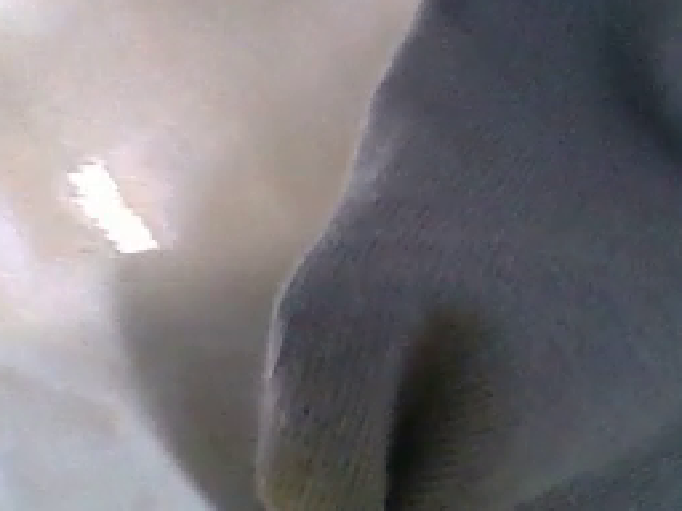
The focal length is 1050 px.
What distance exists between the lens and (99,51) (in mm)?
119

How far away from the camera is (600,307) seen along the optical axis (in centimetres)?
11.2

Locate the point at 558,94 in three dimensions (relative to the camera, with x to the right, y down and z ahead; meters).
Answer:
(0.024, -0.018, 0.115)

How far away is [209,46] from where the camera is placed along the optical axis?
0.390 ft

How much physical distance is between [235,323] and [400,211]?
3.2 cm

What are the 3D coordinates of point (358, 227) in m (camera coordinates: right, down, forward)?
(0.002, -0.003, 0.110)

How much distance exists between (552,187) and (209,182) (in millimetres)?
41

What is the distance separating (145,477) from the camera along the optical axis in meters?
0.142

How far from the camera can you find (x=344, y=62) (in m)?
0.119

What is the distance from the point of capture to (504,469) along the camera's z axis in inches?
4.11

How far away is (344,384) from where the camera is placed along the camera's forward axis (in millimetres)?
96

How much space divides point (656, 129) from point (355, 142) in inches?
1.34

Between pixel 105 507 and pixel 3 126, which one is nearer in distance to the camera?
pixel 3 126

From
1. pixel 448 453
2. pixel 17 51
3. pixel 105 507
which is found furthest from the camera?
pixel 105 507

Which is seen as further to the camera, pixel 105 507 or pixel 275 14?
pixel 105 507

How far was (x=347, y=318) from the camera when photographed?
101mm

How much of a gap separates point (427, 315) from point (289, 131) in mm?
31

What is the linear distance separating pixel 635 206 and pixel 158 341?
6.1 cm

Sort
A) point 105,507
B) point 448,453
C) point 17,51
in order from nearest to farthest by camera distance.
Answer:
point 448,453 → point 17,51 → point 105,507

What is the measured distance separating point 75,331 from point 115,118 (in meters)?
0.029

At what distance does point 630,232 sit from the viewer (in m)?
0.115

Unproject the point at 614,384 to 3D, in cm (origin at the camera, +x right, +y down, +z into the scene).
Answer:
(3.0, 1.4, 11.4)
